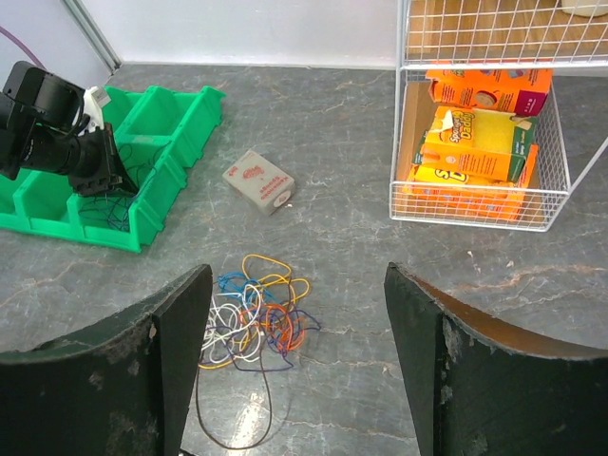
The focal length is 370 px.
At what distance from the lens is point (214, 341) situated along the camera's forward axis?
1.569 feet

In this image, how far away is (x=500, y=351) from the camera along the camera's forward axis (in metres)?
0.066

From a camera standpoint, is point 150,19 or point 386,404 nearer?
point 386,404

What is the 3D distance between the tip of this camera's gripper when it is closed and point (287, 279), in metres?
0.363

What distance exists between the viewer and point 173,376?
104mm

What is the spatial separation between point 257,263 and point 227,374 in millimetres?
154

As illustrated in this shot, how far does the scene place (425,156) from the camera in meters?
0.484

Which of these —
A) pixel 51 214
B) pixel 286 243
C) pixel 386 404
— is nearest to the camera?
pixel 386 404

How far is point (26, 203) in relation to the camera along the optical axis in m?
0.609

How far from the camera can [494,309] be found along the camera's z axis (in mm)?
434

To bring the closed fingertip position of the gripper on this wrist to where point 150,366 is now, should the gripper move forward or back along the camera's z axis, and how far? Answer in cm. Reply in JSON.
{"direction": "back", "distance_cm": 6.0}

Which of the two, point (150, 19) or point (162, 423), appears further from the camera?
point (150, 19)

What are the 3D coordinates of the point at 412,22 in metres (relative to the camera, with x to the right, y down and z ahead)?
(0.105, -0.197, 0.351)

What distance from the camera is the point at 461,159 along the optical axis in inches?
18.11

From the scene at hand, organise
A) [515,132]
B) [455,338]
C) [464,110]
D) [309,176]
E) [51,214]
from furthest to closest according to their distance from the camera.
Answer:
1. [51,214]
2. [309,176]
3. [464,110]
4. [515,132]
5. [455,338]

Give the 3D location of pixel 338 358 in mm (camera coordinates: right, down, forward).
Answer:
(43, 154, 438)

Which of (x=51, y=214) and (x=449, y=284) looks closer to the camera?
(x=449, y=284)

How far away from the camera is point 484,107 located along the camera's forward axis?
498 millimetres

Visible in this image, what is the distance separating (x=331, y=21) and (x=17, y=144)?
56.8 centimetres

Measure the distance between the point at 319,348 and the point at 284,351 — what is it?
4.3 cm

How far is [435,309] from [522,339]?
2.4cm

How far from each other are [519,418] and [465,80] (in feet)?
1.684

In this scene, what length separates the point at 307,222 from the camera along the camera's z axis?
556mm

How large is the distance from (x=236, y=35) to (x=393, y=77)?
1.182 ft

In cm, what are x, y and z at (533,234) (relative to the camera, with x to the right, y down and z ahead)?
(29.8, 0.7, 47.4)

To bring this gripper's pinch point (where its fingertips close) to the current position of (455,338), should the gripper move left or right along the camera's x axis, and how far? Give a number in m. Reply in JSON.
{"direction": "right", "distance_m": 0.037}

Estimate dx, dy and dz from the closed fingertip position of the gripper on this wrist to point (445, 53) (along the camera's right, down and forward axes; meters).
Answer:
(0.125, -0.169, 0.168)
